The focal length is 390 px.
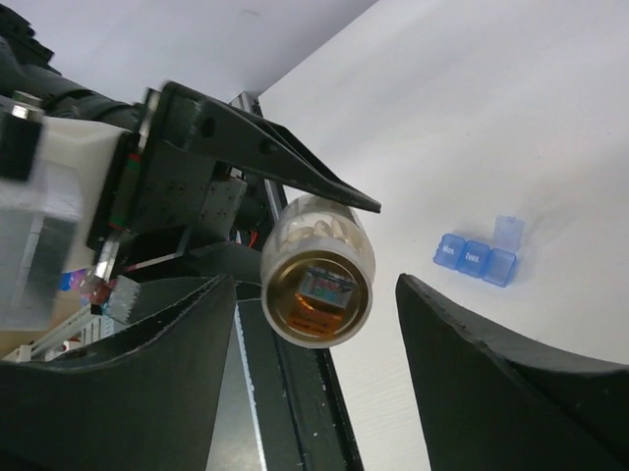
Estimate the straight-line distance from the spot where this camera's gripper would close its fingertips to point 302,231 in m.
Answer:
0.019

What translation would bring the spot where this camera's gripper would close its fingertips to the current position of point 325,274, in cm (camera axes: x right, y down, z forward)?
(0.4, -0.3, -1.2)

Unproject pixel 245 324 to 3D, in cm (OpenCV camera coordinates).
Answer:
(-11.6, 14.5, 61.7)

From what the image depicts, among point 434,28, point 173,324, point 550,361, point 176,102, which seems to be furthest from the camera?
point 434,28

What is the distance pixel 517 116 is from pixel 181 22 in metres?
0.576

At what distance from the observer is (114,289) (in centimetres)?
15.5

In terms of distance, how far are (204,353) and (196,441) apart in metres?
0.022

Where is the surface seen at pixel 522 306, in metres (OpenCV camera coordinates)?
(0.222, 0.079, 0.413)

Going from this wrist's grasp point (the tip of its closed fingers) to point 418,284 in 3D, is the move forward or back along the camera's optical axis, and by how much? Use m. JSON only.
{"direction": "back", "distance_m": 0.024}

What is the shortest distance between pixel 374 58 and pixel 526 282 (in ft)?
1.458

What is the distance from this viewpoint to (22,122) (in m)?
0.095

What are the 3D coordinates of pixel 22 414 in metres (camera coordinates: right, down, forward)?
(-0.036, 0.022, 0.047)

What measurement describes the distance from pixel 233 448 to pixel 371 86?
603 millimetres

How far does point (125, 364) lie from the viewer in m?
0.066

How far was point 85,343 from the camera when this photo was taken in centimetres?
86.0

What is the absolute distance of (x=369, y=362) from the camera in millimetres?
489

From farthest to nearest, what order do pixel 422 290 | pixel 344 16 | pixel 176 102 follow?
1. pixel 344 16
2. pixel 176 102
3. pixel 422 290

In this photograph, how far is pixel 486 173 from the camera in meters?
0.484

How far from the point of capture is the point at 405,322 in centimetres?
13.5

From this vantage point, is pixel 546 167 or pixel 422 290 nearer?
pixel 422 290

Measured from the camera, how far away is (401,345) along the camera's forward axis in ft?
1.553

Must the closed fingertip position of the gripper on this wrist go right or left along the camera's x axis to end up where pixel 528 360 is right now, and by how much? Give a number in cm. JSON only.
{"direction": "right", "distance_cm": 3.7}

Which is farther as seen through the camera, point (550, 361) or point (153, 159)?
point (153, 159)

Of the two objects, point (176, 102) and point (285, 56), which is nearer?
point (176, 102)

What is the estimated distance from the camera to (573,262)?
400 mm

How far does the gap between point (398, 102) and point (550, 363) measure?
0.586m
